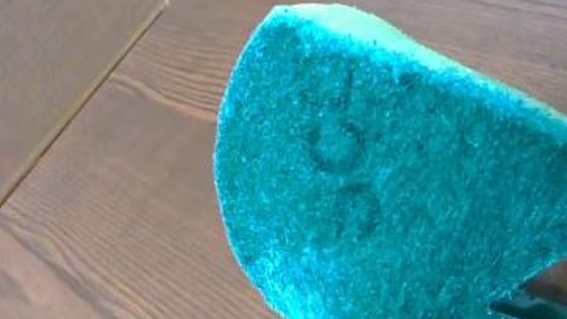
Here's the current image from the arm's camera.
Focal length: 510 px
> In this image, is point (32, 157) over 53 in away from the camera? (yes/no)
No
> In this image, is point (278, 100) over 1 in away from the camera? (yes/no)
Yes
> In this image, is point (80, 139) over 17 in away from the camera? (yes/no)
Yes
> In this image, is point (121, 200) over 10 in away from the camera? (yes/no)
Yes
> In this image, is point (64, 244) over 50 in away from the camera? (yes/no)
No
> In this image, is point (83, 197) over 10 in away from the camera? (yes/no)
Yes
